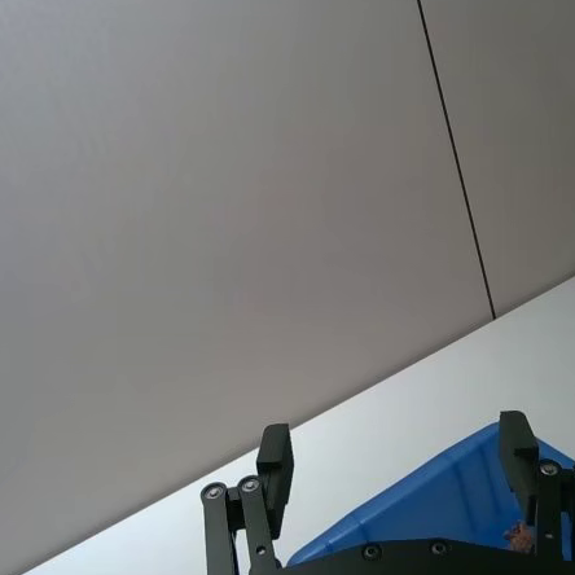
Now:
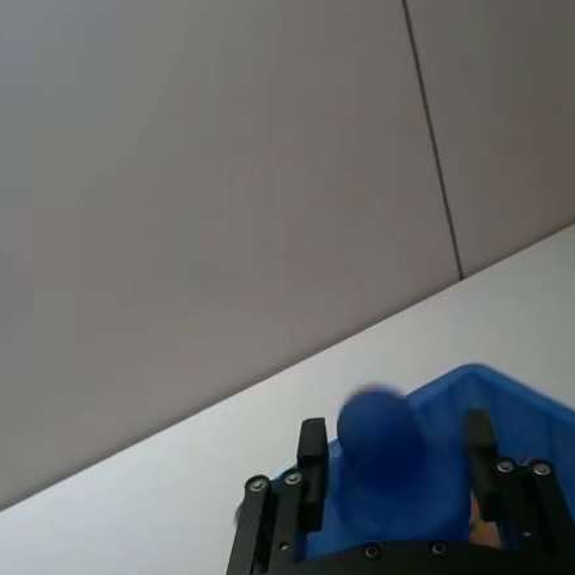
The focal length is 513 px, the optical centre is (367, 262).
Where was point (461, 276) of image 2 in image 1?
[493, 315]
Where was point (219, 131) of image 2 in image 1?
[260, 191]
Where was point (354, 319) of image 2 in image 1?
[389, 360]
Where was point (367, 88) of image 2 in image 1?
[397, 142]
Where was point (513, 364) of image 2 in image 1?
[544, 411]
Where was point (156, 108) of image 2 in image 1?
[202, 174]
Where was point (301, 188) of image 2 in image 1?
[336, 239]
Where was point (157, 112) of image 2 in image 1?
[204, 178]
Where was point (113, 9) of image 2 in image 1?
[164, 89]
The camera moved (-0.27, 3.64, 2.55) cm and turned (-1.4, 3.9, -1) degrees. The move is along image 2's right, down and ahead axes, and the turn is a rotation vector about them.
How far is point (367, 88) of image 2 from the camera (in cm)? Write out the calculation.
Same point in image 1: (397, 142)
Lens distortion: small
With the camera's turn undone = (397, 142) rotated by (1.4, -3.9, 1) degrees = (364, 129)
Disparity in y = 129 − 88 = 41 px
Pixels from centre = 129 − 262 = -133 px
Depth = (focal length × move down − pixels from centre × move ahead) ÷ disparity = (513 × 3.64 − (-133) × 2.55) ÷ 41 = (1867.32 − (-339.15)) ÷ 41 = 2206.47 ÷ 41 = 53.8 cm
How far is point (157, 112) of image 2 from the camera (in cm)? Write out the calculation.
Same point in image 1: (204, 178)
Lens distortion: small
With the camera's turn undone = (204, 178) rotated by (1.4, -3.9, 1) degrees = (165, 160)
Disparity in y = 160 − 112 = 48 px
Pixels from centre = 160 − 262 = -102 px
Depth = (focal length × move down − pixels from centre × move ahead) ÷ disparity = (513 × 3.64 − (-102) × 2.55) ÷ 48 = (1867.32 − (-260.1)) ÷ 48 = 2127.42 ÷ 48 = 44.3 cm
